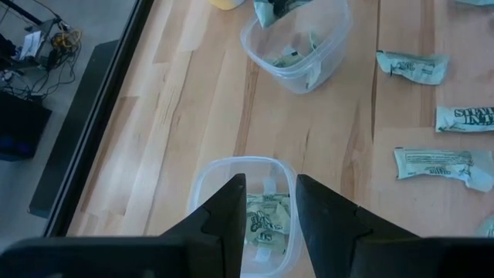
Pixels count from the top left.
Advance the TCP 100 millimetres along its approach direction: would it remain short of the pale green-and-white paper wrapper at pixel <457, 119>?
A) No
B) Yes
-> A
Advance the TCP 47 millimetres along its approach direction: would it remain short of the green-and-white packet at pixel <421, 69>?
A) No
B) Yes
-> B
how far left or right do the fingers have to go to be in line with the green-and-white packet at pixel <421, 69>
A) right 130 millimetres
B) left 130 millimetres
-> A
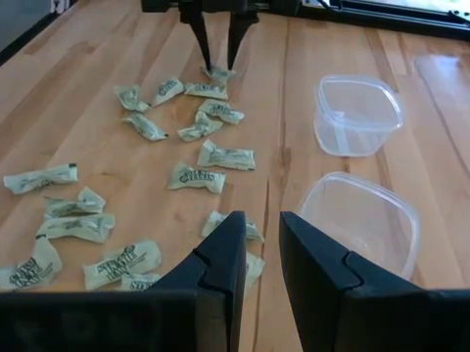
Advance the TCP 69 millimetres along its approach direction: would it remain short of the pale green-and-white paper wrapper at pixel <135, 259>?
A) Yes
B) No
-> A
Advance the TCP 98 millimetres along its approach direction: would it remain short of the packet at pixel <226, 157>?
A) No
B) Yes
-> B
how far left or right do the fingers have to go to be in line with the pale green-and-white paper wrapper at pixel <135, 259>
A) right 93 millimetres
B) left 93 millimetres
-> B
